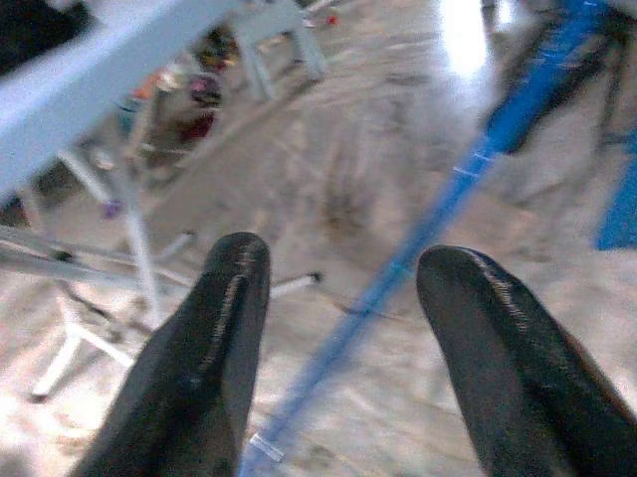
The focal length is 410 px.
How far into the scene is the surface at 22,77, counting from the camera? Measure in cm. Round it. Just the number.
35
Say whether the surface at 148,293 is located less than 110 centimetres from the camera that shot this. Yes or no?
yes
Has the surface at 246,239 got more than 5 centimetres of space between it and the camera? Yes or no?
yes
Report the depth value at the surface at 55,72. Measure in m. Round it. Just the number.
0.34
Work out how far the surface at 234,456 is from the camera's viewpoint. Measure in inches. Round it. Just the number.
3
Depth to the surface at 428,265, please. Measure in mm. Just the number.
100
